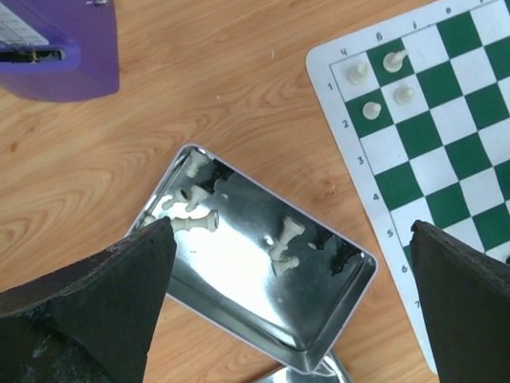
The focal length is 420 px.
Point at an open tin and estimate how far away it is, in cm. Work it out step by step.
Location: (242, 277)
Opposite edges: (150, 198), (346, 323)
Apparent span = sqrt((346 - 150)^2 + (323 - 198)^2) = 232 px
True span: about 20.4 cm
Distance from the camera = focal length * true span / apparent span = 420 * 20.4 / 232 = 36.9 cm
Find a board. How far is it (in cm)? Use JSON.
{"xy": [496, 119], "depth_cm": 40.0}
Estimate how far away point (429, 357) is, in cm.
39.5
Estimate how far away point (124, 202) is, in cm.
37.5
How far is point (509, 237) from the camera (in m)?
0.401
